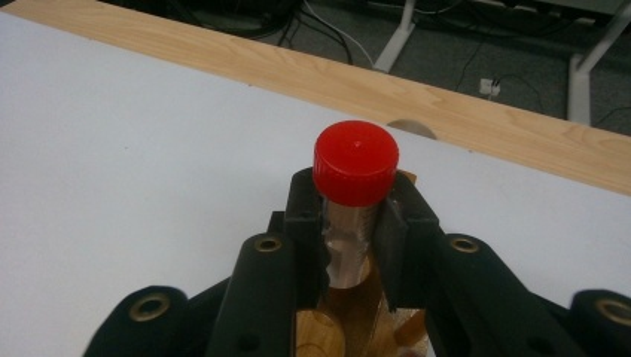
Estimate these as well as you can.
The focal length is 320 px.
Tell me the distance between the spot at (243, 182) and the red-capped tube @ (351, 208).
Roughly 175 millimeters in a straight line.
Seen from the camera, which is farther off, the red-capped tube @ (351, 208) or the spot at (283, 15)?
The spot at (283, 15) sits farther back.
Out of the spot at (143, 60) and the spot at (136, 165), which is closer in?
The spot at (136, 165), it seems.
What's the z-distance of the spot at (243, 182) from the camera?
It's about 235 millimeters away.
